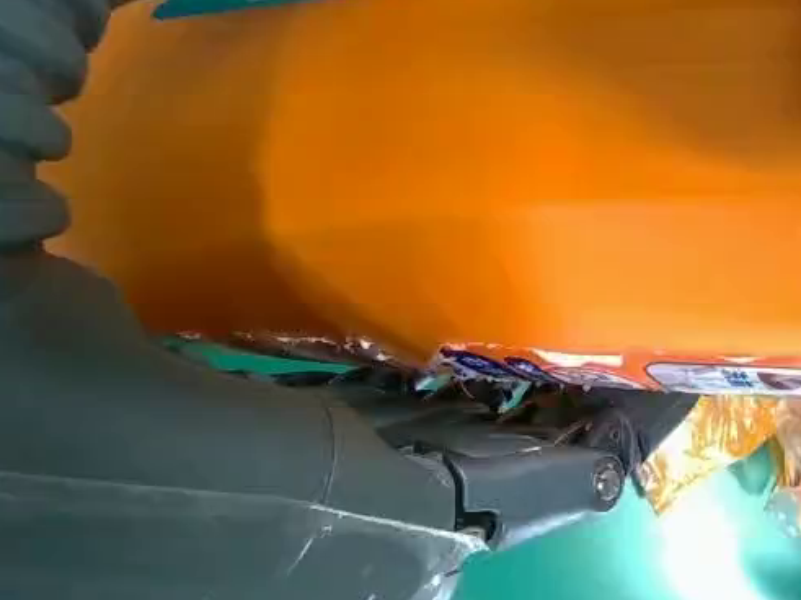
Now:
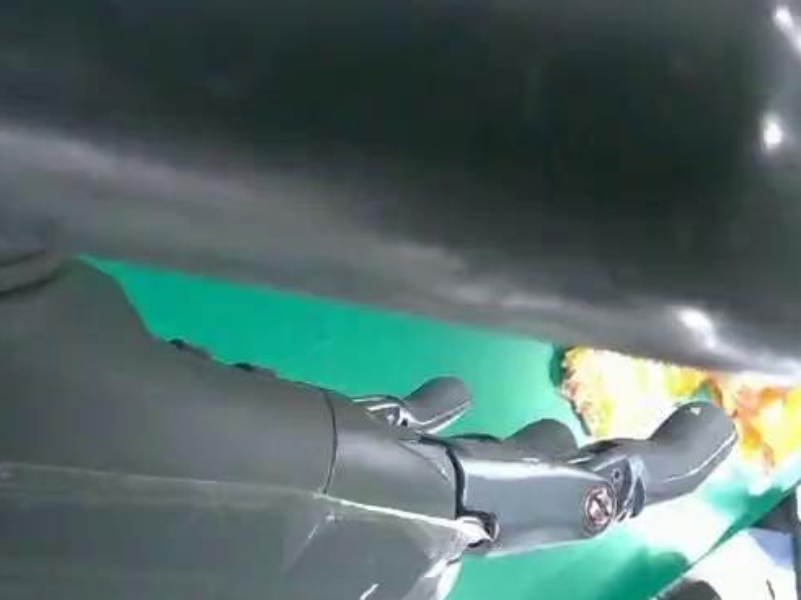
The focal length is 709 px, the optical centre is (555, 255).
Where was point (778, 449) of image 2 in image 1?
out of view
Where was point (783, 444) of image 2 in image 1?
out of view
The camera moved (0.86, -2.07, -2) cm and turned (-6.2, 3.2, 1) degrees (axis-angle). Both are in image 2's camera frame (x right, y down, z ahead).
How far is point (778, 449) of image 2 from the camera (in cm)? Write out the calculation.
Match in image 1: out of view, so can't triangulate
Estimated depth ≈ 54.0 cm
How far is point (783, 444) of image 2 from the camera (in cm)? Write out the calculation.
Match in image 1: out of view, so can't triangulate
Estimated depth ≈ 54.0 cm
